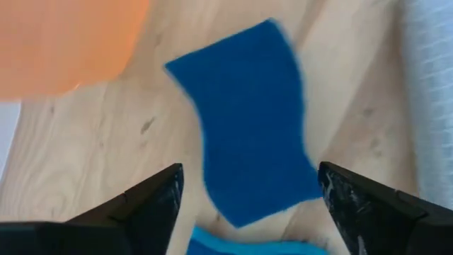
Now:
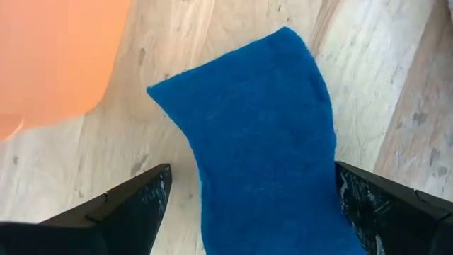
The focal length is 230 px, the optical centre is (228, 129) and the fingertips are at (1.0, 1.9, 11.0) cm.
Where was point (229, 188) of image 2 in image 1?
[224, 145]
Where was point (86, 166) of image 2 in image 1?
[107, 122]
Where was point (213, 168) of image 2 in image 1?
[211, 126]
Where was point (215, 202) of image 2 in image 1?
[212, 153]
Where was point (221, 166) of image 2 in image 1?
[217, 125]
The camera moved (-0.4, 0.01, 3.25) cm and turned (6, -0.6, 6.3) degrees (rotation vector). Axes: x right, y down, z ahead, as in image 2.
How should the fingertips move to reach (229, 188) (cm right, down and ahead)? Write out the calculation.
Match in image 1: (224, 145)
Lens distortion: too large to triangulate
Estimated depth ~ 10.9 cm
Right of the camera = (x - centre x) * depth / focal length = (229 - 228) * 10.9 / 230 = 0.0 cm
Down from the camera = (y - centre y) * depth / focal length = (188 - 129) * 10.9 / 230 = 2.8 cm
From the fingertips = (right, down, depth) - fingertips = (0.0, 2.8, 10.9) - (1.0, 1.9, 11.0) = (-1.0, 0.9, -0.1) cm
If I closed now, would that point be between the fingertips? yes
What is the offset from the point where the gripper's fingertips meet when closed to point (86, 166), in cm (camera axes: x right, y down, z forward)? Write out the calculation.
Match in image 1: (107, 122)
Lens distortion: small
Corrected for the turn = (107, 122) rotated by (-6, 0.6, -6.3) degrees = (111, 159)
Disparity in x = 111 - 86 = 25 px
Pixels from centre = 111 - 228 = -117 px
Depth = (focal length * move right - pixels from centre * move ahead) / disparity = (230 * (-0.4) - (-117) * 3.25) / 25 = (-92 - (-380.25)) / 25 = 288.25 / 25 = 11.5 cm
Right of the camera = (x - centre x) * depth / focal length = (86 - 228) * 11.5 / 230 = -7.1 cm
Down from the camera = (y - centre y) * depth / focal length = (166 - 129) * 11.5 / 230 = 1.9 cm
From the fingertips = (right, down, depth) - fingertips = (-7.1, 1.9, 11.5) - (1.0, 1.9, 11.0) = (-8.1, 0.0, 0.5) cm
If I closed now, would that point be between the fingertips? no
